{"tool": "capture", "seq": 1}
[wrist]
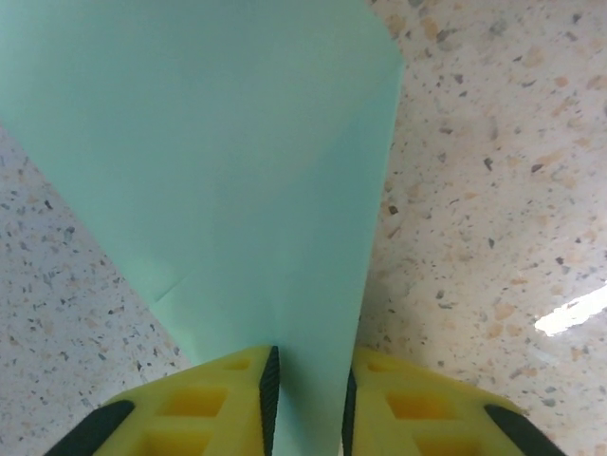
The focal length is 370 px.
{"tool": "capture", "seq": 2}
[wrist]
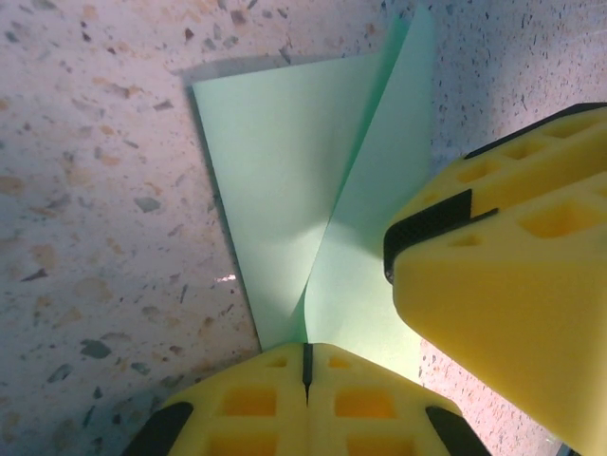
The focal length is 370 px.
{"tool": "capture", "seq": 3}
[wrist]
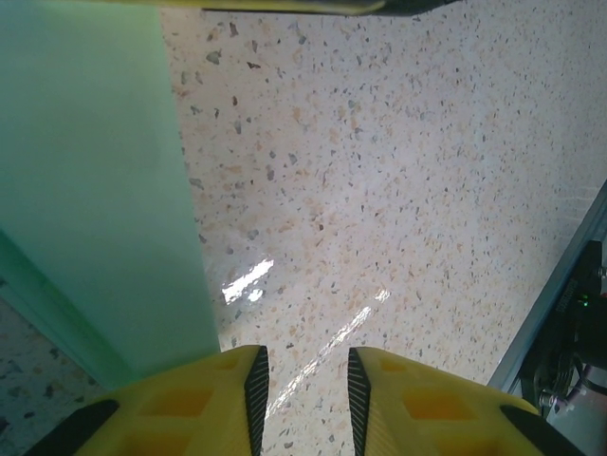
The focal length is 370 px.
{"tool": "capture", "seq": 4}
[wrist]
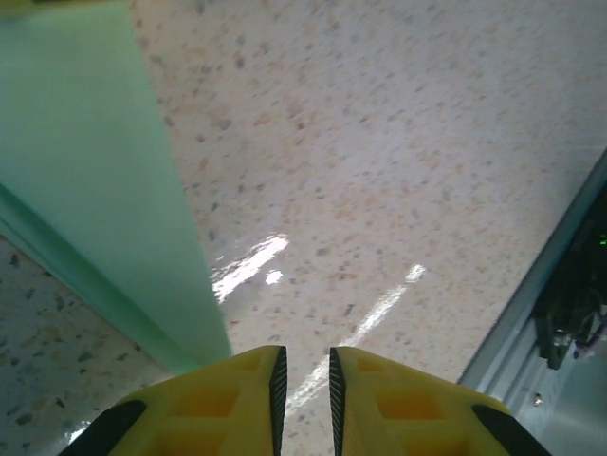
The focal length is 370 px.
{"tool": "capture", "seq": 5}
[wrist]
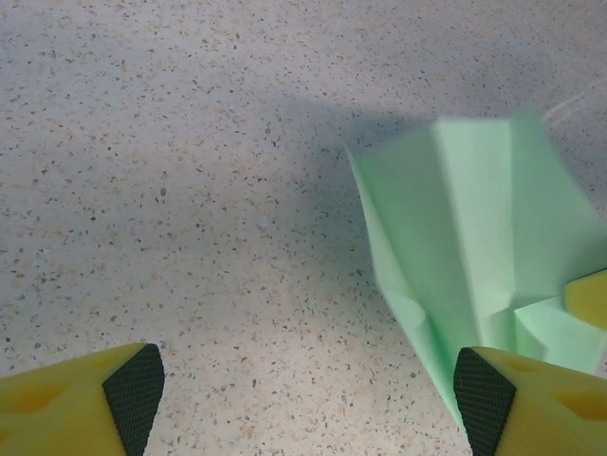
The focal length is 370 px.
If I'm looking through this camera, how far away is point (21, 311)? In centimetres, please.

Close to 18.2 centimetres.

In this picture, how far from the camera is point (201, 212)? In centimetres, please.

It's roughly 22.9 centimetres from the lens.

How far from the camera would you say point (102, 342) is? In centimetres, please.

It's 19.0 centimetres away.

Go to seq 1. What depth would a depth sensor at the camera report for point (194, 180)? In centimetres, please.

10.1 centimetres from the camera.

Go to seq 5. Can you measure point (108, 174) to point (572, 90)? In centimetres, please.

Somewhere around 48.0 centimetres.

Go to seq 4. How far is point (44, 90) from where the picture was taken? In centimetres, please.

Looks like 7.8 centimetres.

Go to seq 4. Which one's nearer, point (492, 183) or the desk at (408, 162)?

It looks like the desk at (408, 162) is nearer.

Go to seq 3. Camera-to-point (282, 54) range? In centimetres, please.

Point (282, 54) sits about 10.9 centimetres away.

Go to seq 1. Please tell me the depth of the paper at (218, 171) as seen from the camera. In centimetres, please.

Estimated at 9.8 centimetres.

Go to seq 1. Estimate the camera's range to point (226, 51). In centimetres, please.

Roughly 9.2 centimetres.

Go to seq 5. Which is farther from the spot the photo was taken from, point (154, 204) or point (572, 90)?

It's point (572, 90).

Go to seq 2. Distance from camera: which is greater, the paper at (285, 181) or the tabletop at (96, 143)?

The paper lies farther out.

